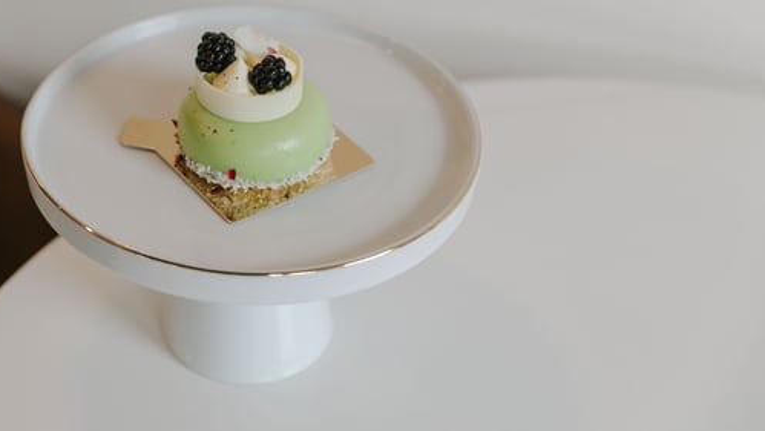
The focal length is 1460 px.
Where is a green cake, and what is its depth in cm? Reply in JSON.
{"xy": [252, 125], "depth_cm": 71.5}
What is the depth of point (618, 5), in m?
0.927
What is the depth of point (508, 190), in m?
0.881
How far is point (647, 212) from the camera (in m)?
0.858
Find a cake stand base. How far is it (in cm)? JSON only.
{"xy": [247, 338], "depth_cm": 75.2}
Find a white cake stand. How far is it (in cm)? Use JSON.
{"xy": [279, 247], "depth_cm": 68.4}
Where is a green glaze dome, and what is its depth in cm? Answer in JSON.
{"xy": [258, 141], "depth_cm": 71.1}
